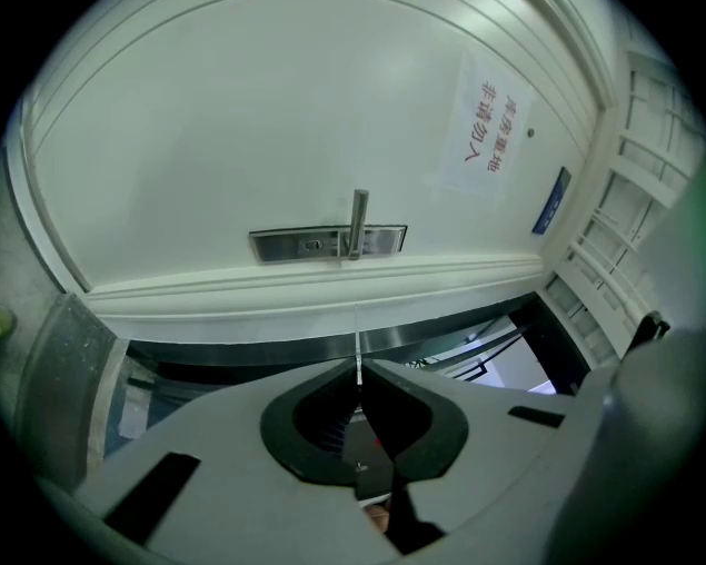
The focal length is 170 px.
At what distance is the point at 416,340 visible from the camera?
1.765 feet

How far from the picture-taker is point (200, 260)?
28.0 centimetres

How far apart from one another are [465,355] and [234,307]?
73.6cm

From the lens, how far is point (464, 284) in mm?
432

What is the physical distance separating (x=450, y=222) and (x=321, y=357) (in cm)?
49.6

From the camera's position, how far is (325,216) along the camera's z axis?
10.97 inches

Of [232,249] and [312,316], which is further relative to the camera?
[312,316]

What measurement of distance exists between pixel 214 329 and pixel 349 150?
53.9 centimetres

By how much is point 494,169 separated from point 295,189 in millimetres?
396

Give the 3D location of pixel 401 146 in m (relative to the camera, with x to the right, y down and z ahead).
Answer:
(0.075, -0.211, 0.211)

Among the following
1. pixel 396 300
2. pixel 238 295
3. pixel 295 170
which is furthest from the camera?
pixel 396 300

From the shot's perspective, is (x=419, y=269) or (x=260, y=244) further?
(x=419, y=269)

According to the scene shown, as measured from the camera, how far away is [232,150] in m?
0.17

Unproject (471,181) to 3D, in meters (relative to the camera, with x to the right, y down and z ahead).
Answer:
(0.238, -0.202, 0.264)

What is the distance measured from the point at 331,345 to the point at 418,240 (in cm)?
38.9

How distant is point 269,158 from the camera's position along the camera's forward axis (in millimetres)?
194

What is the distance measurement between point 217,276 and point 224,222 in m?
0.13

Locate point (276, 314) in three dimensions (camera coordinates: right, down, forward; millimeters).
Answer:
(-176, 73, 362)

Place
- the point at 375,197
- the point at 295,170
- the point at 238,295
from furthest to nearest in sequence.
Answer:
the point at 238,295 → the point at 375,197 → the point at 295,170

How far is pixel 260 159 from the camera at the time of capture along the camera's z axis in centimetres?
19.2

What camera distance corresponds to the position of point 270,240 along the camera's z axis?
28.6 centimetres

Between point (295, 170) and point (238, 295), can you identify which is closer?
point (295, 170)

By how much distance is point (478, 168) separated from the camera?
0.801ft
